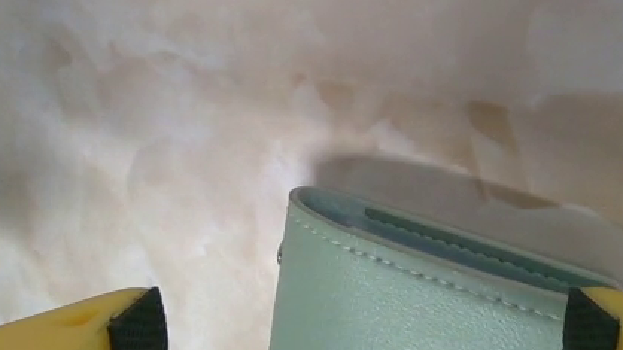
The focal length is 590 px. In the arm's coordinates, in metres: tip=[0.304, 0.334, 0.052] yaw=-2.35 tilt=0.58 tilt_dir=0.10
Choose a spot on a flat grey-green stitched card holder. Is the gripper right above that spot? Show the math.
Flat grey-green stitched card holder: at (415, 335)
Where the gripper would land: (419, 267)
Gap right in the picture: about 0.000 m
Gap up in the picture: about -0.014 m
Picture right, in the arm's axes = (cos(yaw), sin(yaw)) = (cos(-2.35), sin(-2.35)) = (-0.703, -0.711)
Picture up, in the arm's axes = (-sin(yaw), cos(yaw)) = (0.711, -0.703)
Move = gap right * picture right + gap up * picture up = 0.000 * (-0.703, -0.711) + (-0.014) * (0.711, -0.703) = (-0.010, 0.010) m
Goal = tip + move = (0.304, 0.334) + (-0.010, 0.010) = (0.294, 0.344) m
Distance to move = sqrt((-0.010)^2 + 0.010^2) = 0.014 m
Lined up (within 0.02 m)? 0.014 < 0.02, so yes
